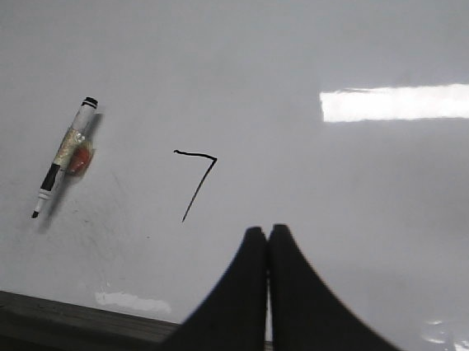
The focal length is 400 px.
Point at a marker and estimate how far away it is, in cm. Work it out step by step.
Location: (74, 136)
Endpoints: (32, 216), (94, 99)
Size in pixels = sqrt((94 - 32)^2 + (216 - 99)^2) = 132 px
Real size ≈ 13.6 cm
Depth = focal length * real size / size in pixels = 400 * 13.6 / 132 = 41.2 cm
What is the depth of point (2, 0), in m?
0.63
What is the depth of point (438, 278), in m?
0.30
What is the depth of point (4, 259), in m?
0.43
